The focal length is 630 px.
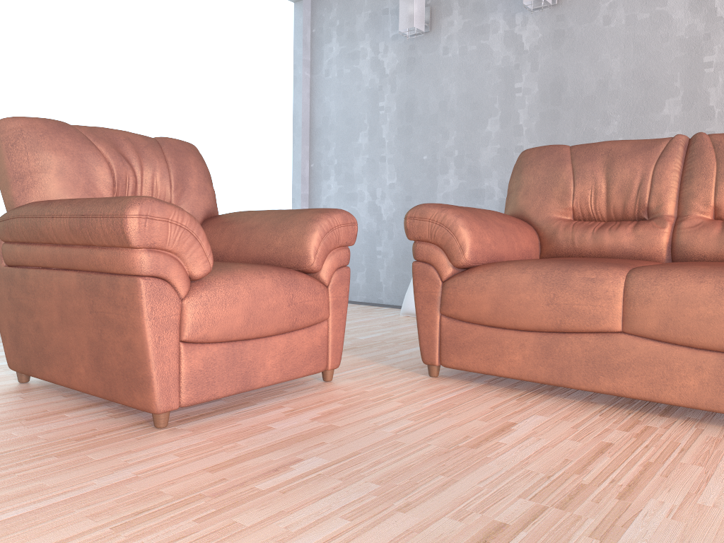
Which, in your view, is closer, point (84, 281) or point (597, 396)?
point (84, 281)

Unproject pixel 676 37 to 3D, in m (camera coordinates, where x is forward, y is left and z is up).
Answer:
(3.36, -1.68, 1.26)

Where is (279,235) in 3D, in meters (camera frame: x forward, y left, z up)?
(2.20, 0.29, 0.13)

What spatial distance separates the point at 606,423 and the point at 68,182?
186cm

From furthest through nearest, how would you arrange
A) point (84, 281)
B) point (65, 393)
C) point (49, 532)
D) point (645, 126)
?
point (645, 126) → point (65, 393) → point (84, 281) → point (49, 532)

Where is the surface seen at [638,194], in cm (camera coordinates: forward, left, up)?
(253, -111, 31)

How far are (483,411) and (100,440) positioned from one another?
3.57 feet

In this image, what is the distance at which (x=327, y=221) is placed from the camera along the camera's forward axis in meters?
2.16

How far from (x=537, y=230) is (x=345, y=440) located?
152 centimetres

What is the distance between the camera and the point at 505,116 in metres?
3.97

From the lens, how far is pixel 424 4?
4.23 metres

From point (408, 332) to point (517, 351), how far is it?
1.33 meters

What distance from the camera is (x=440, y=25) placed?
4.23 m

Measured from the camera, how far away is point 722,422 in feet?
6.05

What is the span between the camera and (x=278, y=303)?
1958mm

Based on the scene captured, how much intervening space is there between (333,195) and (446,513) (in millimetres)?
3821

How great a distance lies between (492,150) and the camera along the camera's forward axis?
4.03m

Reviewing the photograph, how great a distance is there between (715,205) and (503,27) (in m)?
2.10

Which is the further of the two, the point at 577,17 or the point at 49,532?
the point at 577,17

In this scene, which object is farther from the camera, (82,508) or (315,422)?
(315,422)

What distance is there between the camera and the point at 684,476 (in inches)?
55.9

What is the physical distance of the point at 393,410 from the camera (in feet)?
6.27

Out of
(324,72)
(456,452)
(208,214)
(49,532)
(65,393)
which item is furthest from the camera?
(324,72)
